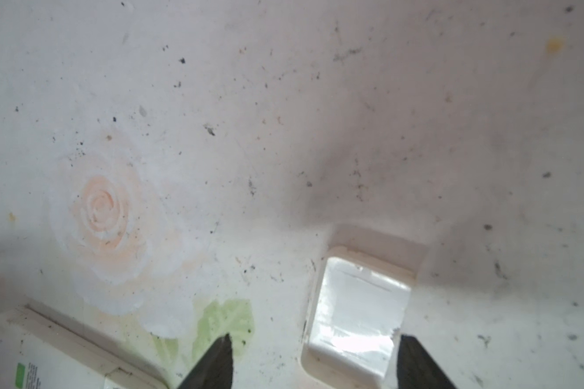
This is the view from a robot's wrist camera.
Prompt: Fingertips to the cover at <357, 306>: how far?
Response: 32 mm

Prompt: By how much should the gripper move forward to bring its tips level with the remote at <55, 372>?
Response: 71 mm

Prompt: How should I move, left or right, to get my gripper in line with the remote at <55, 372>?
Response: left

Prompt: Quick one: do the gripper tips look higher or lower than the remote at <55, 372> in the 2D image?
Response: higher

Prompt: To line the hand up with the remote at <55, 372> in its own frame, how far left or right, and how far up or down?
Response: left: 183 mm, then down: 118 mm

